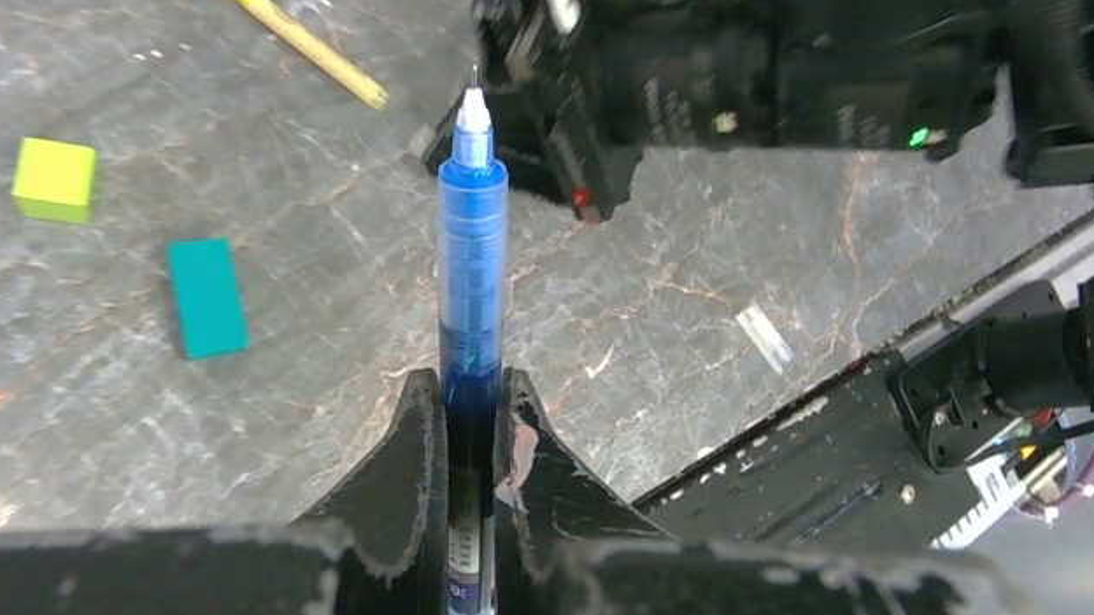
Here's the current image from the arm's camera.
After applying np.flipud to the image, which would appear higher, the teal block near (x=207, y=296) or the yellow-green block near (x=53, y=177)?
The teal block.
A crop window starts centred on the image; to move it farther from the teal block near (x=207, y=296), should it slide left or right?
Right.
If the picture were flipped upside down, would the yellow-green block near (x=53, y=177) be below the teal block near (x=207, y=296)?
Yes.
